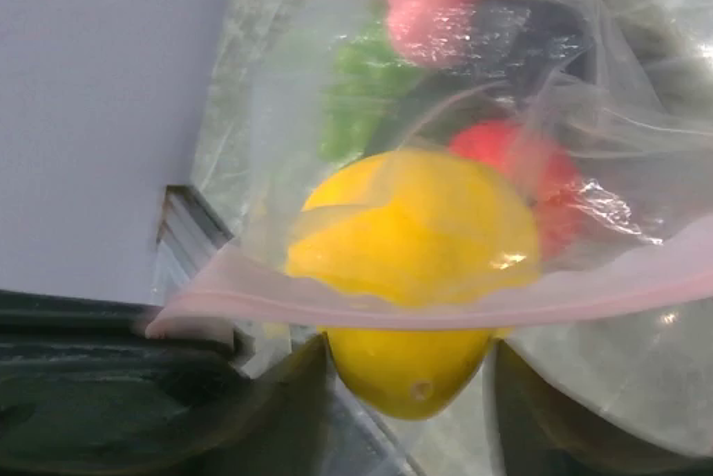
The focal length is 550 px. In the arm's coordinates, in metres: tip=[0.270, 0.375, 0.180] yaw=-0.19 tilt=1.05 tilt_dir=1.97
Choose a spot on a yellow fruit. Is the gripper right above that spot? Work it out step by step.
Yellow fruit: at (411, 227)
Where the gripper would land: (407, 348)
Offset right in the image ~ 0.018 m
Offset up in the image ~ 0.033 m
Image right, in the arm's axes = (cos(yaw), sin(yaw)) = (cos(-0.19), sin(-0.19)) = (0.982, -0.189)
Image up, in the arm's axes = (-sin(yaw), cos(yaw)) = (0.189, 0.982)
Move = offset right * image right + offset up * image up = 0.018 * (0.982, -0.189) + 0.033 * (0.189, 0.982) = (0.024, 0.029) m
Goal = tip + move = (0.270, 0.375) + (0.024, 0.029) = (0.294, 0.404) m
Distance to move = sqrt(0.024**2 + 0.029**2) = 0.038 m
Lined up (within 0.02 m)? 0.038 >= 0.02, so no
